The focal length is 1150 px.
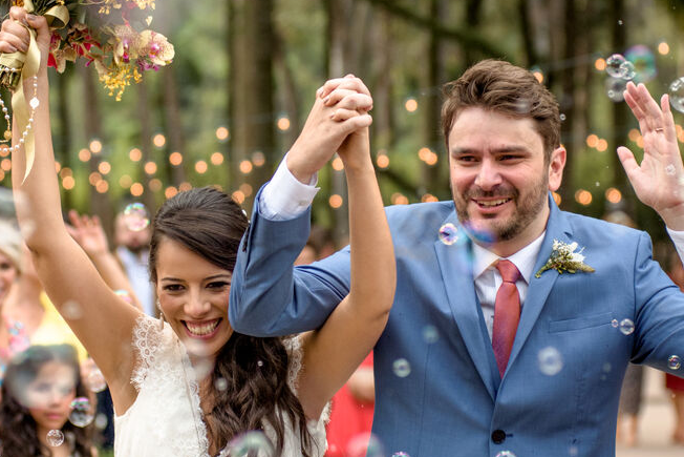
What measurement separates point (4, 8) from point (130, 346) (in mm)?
934

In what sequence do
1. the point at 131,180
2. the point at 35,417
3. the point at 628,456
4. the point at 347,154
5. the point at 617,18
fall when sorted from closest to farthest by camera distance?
the point at 347,154, the point at 35,417, the point at 628,456, the point at 617,18, the point at 131,180

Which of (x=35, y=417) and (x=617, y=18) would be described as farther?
(x=617, y=18)

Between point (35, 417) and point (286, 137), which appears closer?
point (35, 417)

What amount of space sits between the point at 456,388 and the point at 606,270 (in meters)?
0.47

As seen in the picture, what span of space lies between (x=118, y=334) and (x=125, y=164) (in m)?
31.4

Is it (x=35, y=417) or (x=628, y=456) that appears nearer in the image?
(x=35, y=417)

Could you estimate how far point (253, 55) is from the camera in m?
16.8

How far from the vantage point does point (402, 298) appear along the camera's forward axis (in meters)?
2.84

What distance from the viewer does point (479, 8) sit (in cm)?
2125

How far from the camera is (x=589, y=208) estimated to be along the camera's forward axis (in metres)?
19.0

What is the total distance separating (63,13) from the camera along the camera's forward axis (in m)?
2.89

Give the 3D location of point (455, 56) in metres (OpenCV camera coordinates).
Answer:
(2.98, -4.50, 30.11)

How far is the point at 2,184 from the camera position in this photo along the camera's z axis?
16.8 meters

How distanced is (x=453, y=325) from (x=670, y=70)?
866 inches

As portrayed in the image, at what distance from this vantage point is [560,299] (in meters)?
2.77

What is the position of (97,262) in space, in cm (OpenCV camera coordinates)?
(-109, 15, 508)

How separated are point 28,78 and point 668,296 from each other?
1.66 metres

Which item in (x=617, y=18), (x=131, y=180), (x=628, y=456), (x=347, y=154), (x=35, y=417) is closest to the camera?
(x=347, y=154)

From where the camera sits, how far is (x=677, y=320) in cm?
275

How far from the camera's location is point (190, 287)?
9.56 ft

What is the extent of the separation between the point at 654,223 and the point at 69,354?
1228cm

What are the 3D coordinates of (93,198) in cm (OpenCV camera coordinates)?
(-372, -46, 1719)
